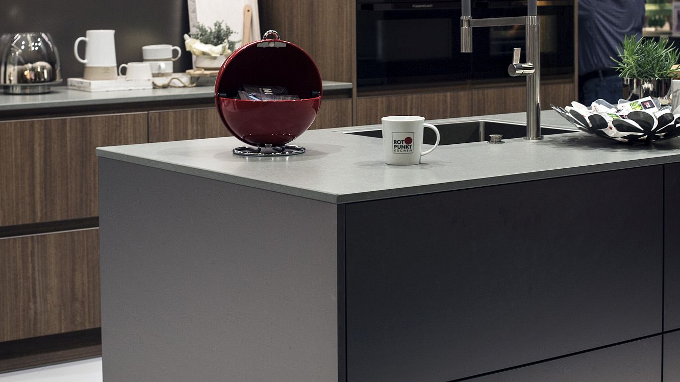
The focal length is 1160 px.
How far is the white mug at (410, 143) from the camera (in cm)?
248.2
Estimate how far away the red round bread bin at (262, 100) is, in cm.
272.1
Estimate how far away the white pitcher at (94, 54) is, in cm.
461.7
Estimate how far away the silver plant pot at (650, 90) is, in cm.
305.9
